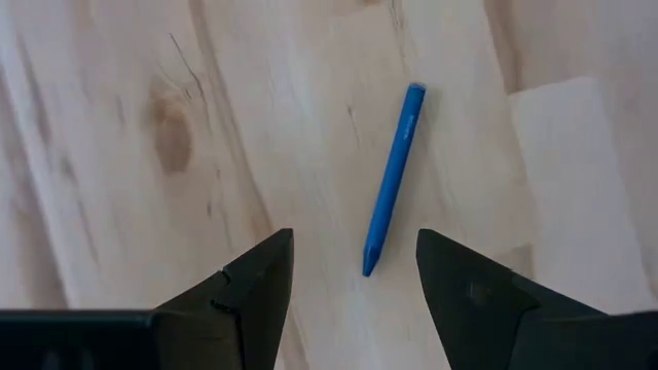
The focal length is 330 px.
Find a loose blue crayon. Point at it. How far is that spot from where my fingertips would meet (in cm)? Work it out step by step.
Where the fingertips would meet: pixel (362, 246), depth ≈ 11.0 cm
Loose blue crayon: pixel (392, 177), depth ≈ 15.1 cm
Ahead = object depth - fingertip depth = 15.1 - 11.0 = 4.1 cm
Right of the fingertips ≈ 1.8 cm
Down from the fingertips ≈ -2.4 cm
Total distance = sqrt(ahead^2 + right^2 + down^2) = sqrt(4.1^2 + 1.8^2 + (-2.4)^2) = 5.1 cm
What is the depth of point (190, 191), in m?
0.155
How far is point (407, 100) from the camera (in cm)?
15.1
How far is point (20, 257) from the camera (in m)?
0.154
